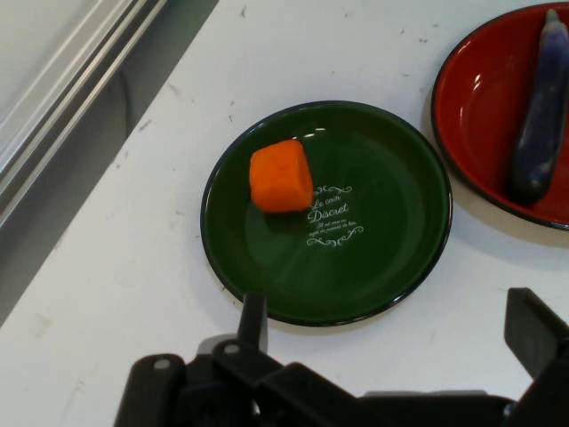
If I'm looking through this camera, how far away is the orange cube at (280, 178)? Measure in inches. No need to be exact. 18
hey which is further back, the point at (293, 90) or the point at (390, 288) point at (293, 90)
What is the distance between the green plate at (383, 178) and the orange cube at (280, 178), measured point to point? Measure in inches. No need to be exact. 4
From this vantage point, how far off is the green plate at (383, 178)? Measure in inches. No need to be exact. 20
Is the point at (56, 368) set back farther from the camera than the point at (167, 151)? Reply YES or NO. NO
